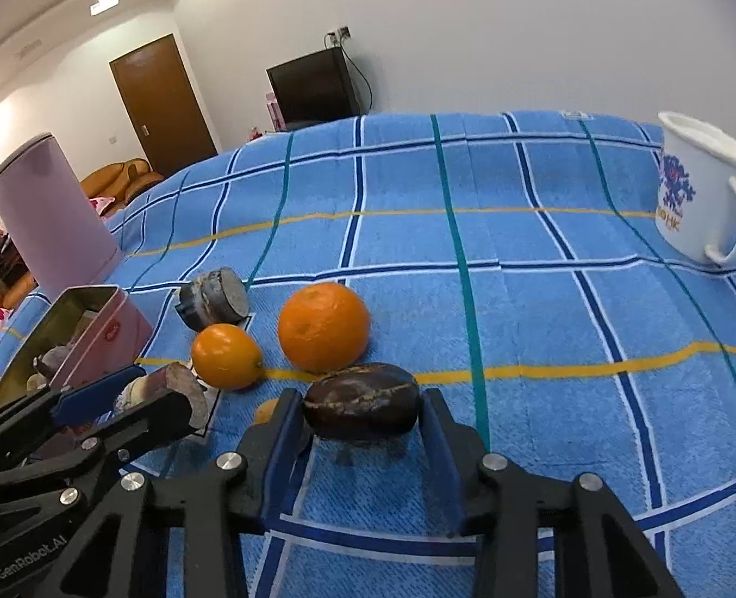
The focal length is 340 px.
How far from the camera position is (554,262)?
190 mm

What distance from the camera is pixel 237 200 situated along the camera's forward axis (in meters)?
0.328

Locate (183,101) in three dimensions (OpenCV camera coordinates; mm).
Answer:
(-2312, -2545, 3219)

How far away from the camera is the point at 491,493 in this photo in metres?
0.067

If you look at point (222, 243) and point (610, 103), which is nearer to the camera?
point (222, 243)

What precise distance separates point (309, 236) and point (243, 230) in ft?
0.271

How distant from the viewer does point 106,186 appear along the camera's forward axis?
106.50 inches

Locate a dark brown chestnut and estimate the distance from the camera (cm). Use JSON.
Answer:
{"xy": [361, 407], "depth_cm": 10.4}

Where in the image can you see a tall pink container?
(53, 209)

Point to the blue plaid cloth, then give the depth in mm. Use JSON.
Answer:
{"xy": [544, 318], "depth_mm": 160}

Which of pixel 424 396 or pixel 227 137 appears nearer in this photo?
pixel 424 396

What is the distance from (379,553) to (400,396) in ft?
0.206

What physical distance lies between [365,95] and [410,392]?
1828 millimetres

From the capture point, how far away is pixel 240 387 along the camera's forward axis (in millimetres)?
163

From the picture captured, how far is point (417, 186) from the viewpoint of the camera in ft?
0.941

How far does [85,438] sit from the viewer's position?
0.079 meters

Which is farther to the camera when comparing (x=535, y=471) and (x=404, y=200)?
(x=404, y=200)

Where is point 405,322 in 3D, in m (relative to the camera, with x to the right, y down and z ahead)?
(0.020, 0.013, 0.180)

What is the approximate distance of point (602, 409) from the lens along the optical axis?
0.382 ft

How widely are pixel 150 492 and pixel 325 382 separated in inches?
2.75
